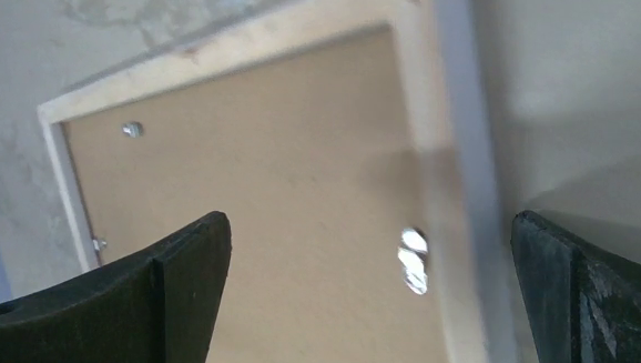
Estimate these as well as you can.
The surface at (165, 320) is how far from the camera?
Approx. 10.8 cm
What is the depth value of the surface at (299, 82)?
Approx. 19.8 cm
In this picture, how far from the camera is the surface at (180, 87)?
Approx. 25.8 cm
Say the depth of the surface at (179, 1).
Approx. 24.6 cm
